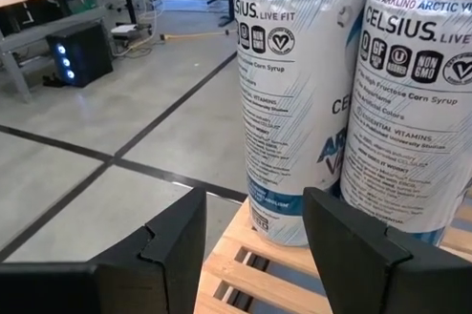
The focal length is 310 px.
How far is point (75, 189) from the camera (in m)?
1.70
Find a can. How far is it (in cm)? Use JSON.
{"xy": [297, 9], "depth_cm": 11.3}
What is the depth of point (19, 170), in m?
1.88
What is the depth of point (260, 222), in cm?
20.0
